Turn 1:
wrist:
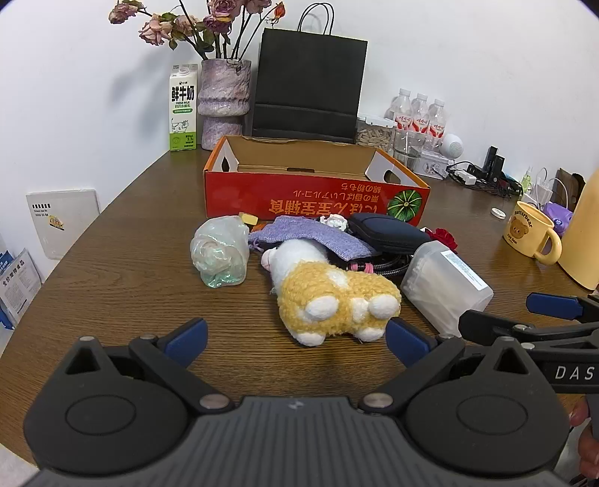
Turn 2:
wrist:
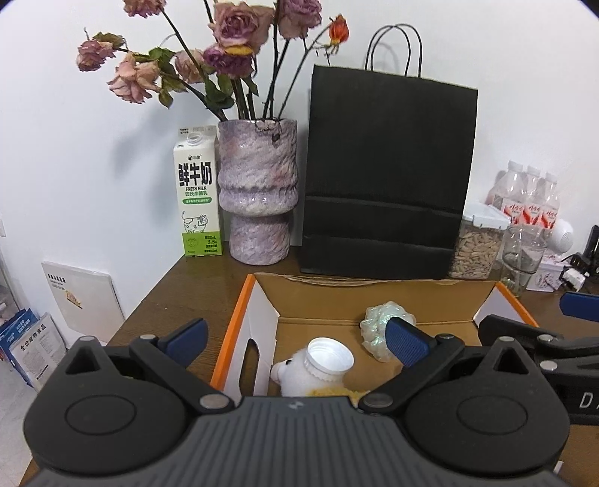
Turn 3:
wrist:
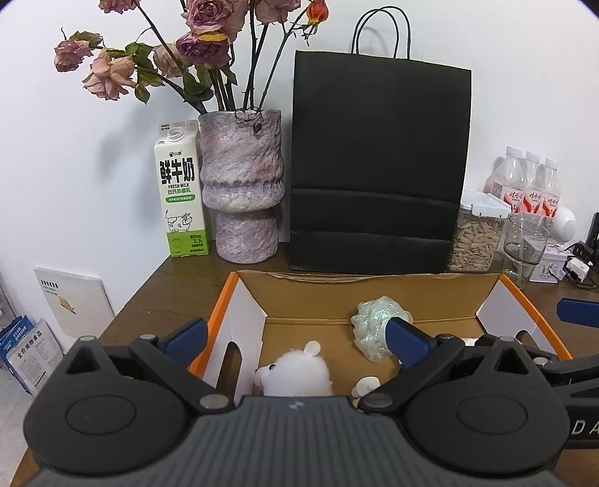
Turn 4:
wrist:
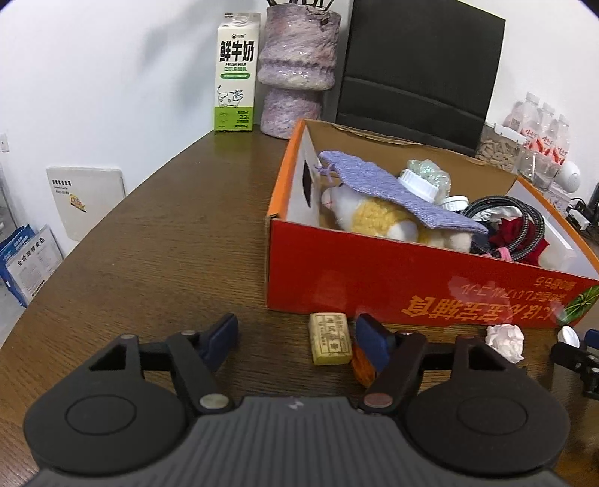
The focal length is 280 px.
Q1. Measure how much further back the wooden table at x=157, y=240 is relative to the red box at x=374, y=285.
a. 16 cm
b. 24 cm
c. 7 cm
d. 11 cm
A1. c

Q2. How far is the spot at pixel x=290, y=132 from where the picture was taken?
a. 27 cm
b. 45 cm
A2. b

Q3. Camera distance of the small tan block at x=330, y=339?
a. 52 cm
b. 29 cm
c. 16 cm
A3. c

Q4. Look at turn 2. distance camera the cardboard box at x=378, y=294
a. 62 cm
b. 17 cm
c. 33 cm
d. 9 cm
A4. c

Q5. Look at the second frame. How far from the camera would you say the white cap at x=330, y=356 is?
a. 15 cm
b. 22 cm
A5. b

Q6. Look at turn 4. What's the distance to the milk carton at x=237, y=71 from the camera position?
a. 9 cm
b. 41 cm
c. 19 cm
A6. b

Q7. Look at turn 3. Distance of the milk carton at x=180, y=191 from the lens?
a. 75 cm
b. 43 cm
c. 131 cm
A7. b

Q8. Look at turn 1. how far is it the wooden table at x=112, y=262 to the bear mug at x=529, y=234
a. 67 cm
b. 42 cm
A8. a

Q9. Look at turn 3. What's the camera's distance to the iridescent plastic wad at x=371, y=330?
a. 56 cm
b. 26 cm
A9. b

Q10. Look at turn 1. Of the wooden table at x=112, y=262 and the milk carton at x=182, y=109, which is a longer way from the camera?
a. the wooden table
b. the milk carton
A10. b

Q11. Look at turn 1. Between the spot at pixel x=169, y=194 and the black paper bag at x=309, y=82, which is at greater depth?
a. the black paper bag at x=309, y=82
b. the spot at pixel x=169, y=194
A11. a

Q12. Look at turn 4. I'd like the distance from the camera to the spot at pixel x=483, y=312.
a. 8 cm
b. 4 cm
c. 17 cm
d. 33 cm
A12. c

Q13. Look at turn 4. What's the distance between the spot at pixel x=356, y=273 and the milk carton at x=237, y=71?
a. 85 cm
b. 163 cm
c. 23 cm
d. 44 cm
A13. d

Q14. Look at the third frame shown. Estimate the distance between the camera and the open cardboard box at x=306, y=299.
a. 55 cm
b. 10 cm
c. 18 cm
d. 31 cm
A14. d

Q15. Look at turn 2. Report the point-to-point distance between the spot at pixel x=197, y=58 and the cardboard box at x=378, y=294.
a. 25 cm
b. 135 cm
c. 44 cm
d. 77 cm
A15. c

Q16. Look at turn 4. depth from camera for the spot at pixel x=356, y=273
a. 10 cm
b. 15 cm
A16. b

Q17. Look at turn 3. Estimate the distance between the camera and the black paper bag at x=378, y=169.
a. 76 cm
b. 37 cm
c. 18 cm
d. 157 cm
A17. b

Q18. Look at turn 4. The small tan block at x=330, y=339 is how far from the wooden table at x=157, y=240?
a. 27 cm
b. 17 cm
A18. b

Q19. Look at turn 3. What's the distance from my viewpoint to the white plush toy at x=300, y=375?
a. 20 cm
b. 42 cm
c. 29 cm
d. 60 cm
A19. a

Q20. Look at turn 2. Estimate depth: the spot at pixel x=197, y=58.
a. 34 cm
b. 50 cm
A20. a

